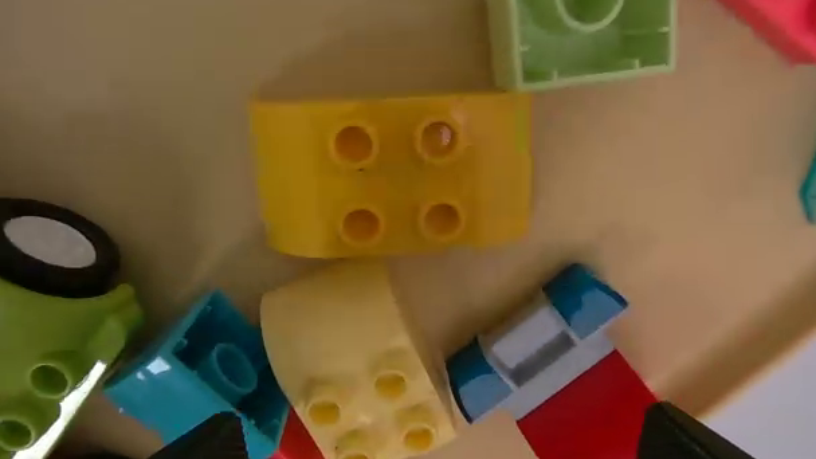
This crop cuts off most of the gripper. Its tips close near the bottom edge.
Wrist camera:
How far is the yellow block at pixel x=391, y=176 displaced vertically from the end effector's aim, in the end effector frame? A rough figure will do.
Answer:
Up by 0.04 m
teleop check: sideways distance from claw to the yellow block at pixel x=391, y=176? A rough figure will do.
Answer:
Left by 0.01 m
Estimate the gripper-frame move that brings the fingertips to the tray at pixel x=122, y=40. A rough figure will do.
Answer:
Left by 0.07 m, up by 0.06 m and forward by 0.05 m
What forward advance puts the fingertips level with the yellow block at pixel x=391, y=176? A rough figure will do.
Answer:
Approx. 0.03 m
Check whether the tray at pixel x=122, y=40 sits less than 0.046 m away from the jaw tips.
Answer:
No
